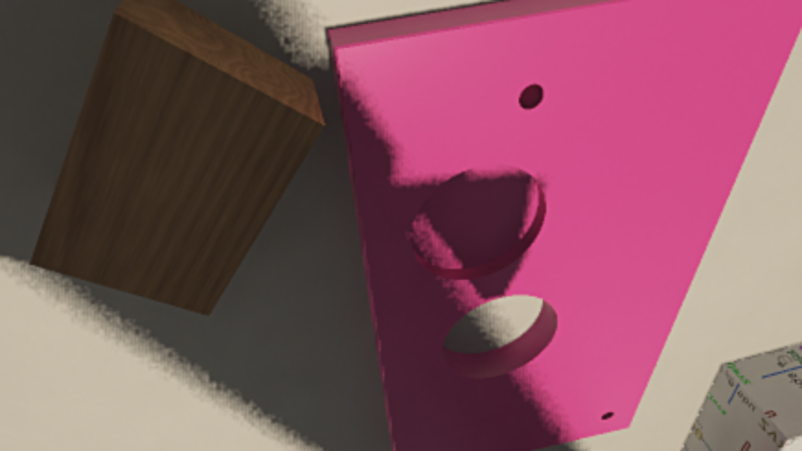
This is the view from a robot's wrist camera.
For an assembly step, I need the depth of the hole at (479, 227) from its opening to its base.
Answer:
0.6 cm.
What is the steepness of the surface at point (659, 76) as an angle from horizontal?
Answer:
0°.
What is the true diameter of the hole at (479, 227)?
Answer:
4.2 cm.
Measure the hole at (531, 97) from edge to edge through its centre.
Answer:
0.7 cm.
